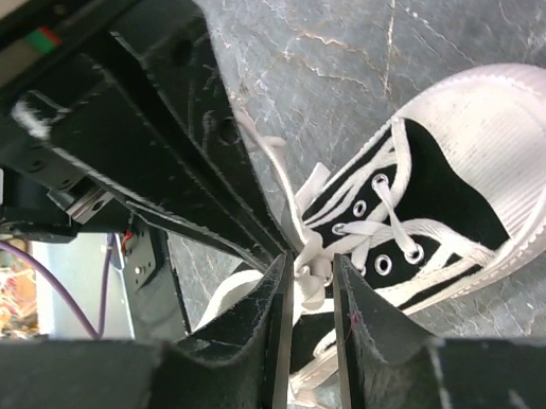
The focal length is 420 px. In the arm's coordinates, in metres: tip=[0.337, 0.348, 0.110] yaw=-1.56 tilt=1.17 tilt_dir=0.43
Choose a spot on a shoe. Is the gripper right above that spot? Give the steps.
Shoe: at (482, 171)
Going straight down, the gripper lands at: (385, 263)
Offset right in the picture ≈ 0.041 m
Offset up in the picture ≈ 0.036 m
Picture right, in the arm's axes = (cos(yaw), sin(yaw)) = (cos(-1.56), sin(-1.56)) = (0.011, -1.000)
Picture up, in the arm's axes = (-sin(yaw), cos(yaw)) = (1.000, 0.011)
Move = offset right * picture right + offset up * picture up = 0.041 * (0.011, -1.000) + 0.036 * (1.000, 0.011) = (0.036, -0.041) m
Target = tip + move = (0.337, 0.348) + (0.036, -0.041) = (0.373, 0.307) m
Length of the move = sqrt(0.036^2 + (-0.041)^2) = 0.055 m
Lined up (within 0.02 m)? 0.055 >= 0.02, so no
